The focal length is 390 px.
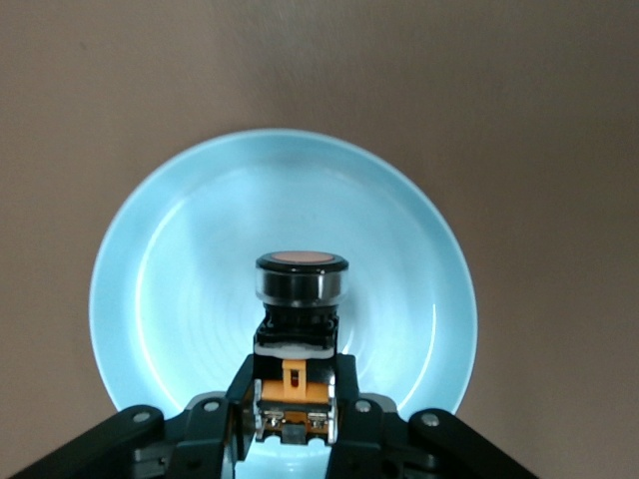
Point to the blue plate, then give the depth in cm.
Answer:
[180, 279], 19.8 cm

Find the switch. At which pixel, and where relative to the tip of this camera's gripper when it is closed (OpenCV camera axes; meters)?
[299,299], offset (0.002, -0.044, -0.036)

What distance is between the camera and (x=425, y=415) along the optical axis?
0.110m

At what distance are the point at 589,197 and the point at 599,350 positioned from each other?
78mm

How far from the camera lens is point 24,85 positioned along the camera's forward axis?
198mm

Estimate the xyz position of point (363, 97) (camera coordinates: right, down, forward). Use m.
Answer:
(0.020, -0.071, 0.188)

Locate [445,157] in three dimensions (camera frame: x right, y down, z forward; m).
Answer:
(0.060, -0.042, 0.188)

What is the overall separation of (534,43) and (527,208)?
0.077 metres

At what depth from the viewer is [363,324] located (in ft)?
0.640

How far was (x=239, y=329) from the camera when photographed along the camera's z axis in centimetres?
19.9

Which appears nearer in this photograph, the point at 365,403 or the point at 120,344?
the point at 365,403

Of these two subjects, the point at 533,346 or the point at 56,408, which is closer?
the point at 533,346

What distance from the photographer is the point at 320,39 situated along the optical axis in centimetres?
18.5

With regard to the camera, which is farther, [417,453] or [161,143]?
[161,143]

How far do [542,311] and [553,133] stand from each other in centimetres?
8.8

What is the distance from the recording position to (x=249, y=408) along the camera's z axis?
5.03 inches

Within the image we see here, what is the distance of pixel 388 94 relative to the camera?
0.186 m

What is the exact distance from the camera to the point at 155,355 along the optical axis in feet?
0.664

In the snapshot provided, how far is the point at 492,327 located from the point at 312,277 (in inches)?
4.64
